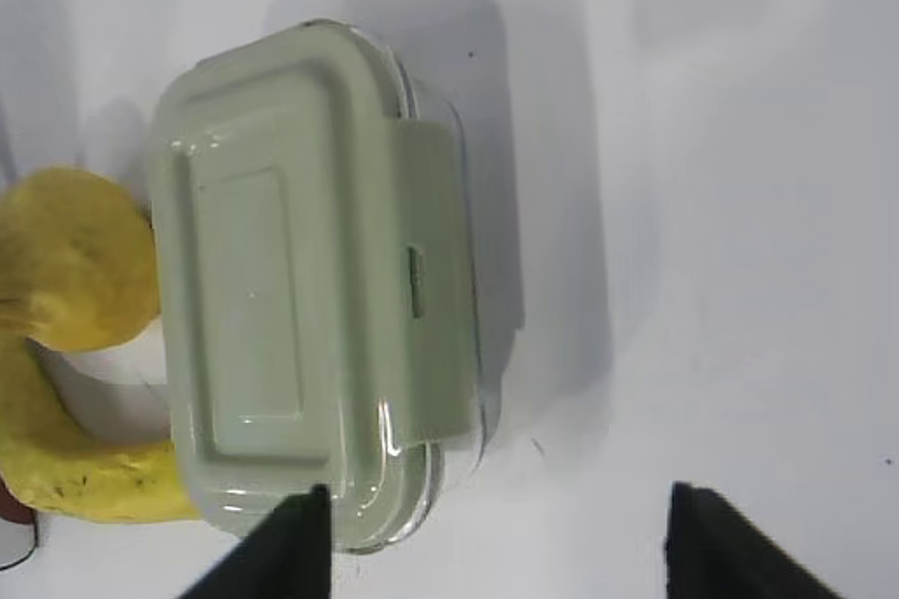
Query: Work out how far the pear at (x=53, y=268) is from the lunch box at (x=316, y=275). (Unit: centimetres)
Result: 14.8 cm
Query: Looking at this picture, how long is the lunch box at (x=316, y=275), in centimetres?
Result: 14.3 cm
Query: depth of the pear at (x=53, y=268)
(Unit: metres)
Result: 0.319 m
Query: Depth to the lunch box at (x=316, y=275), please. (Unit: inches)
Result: 9.0 in
